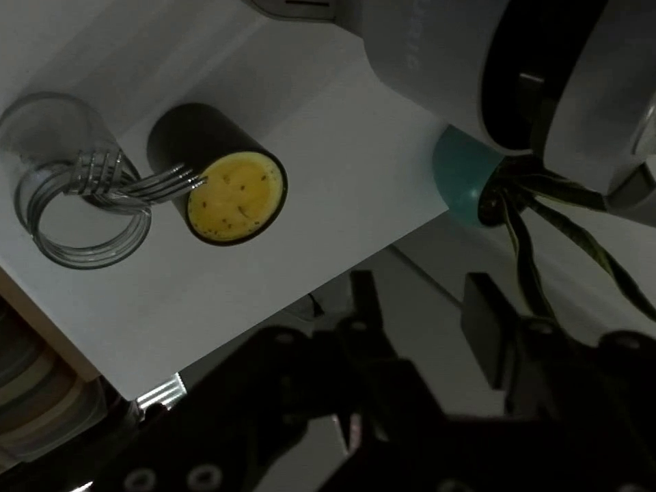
Judging from the image, how far is the point at (x=112, y=289) from the speckled yellow filling at (x=236, y=195)?
Answer:
193 mm
Please tell me the depth of the speckled yellow filling at (x=236, y=195) as seen from the camera.
Answer:
389 mm
For my depth test, please say which of the point at (x=301, y=110) and the point at (x=88, y=469) is the farther object.
Answer:
the point at (x=88, y=469)
Farther one, the point at (x=71, y=22) or the point at (x=231, y=107)?
Answer:
the point at (x=231, y=107)
Along the viewing direction, how far away is the point at (x=231, y=432)?
Answer:
90 mm
